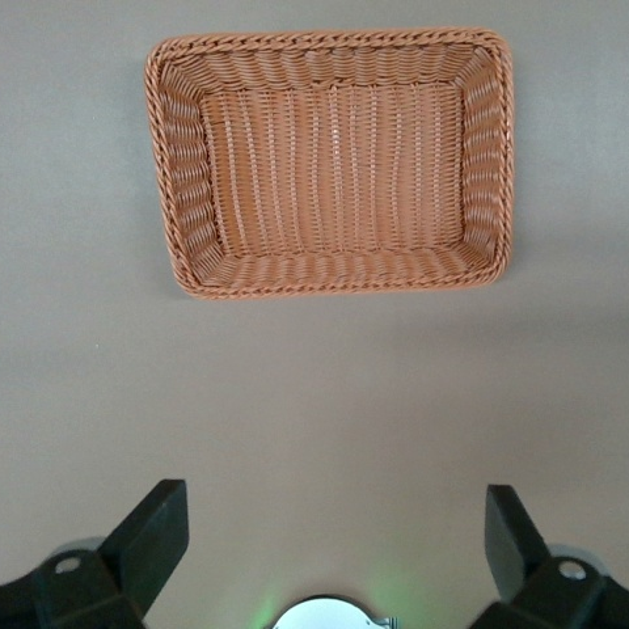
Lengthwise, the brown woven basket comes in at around 14 inches.
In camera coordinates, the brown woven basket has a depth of 22 inches.
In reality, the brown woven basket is 10 inches wide.
